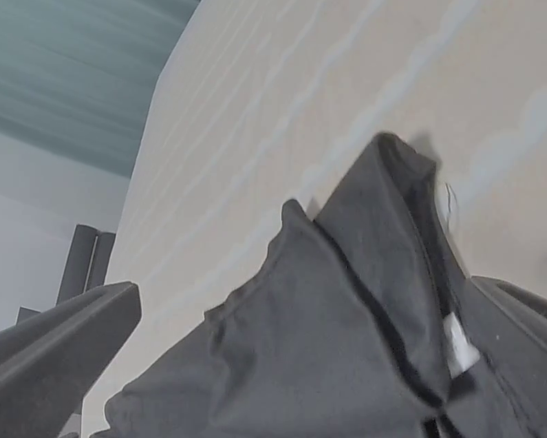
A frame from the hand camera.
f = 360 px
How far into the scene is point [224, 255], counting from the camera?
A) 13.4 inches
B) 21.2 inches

A

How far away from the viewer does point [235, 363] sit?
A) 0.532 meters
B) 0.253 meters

B

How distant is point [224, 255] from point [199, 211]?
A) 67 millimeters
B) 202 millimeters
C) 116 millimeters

C

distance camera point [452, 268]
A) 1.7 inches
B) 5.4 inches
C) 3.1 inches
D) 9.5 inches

B

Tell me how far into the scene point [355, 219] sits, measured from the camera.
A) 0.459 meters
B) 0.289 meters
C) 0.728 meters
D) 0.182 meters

D

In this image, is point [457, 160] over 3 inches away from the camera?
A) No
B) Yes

B

